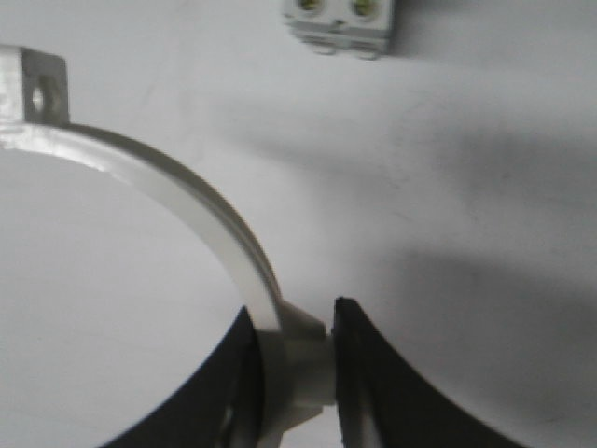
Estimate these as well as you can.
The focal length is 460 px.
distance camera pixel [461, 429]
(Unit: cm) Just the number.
6.4
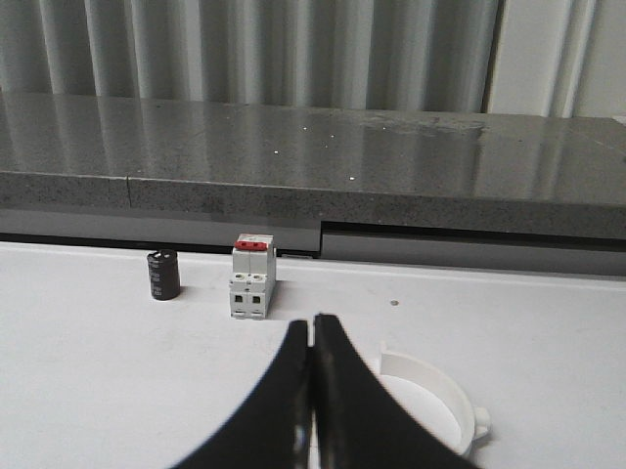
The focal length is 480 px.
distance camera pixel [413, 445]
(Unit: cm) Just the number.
6.5
